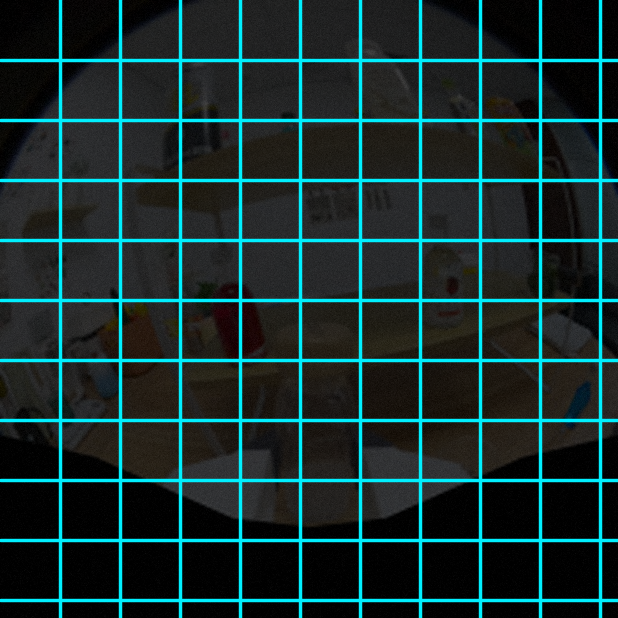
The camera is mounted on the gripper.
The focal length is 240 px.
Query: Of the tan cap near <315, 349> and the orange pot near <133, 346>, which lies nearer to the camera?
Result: tan cap
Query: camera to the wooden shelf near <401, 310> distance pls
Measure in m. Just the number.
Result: 0.255
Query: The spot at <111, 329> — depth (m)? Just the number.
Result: 0.507
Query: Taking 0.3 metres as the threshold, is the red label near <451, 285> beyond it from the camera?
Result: no
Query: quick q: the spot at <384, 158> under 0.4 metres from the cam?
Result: yes
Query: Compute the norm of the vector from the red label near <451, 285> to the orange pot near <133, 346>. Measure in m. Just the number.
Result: 0.693
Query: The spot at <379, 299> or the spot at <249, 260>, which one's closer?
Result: spot at <379, 299>
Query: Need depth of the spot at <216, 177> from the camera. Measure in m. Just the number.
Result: 0.164
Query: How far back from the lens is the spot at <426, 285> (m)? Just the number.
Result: 0.192
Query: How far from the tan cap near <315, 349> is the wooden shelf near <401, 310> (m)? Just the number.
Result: 0.195
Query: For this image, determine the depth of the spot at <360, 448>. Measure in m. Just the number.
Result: 0.096
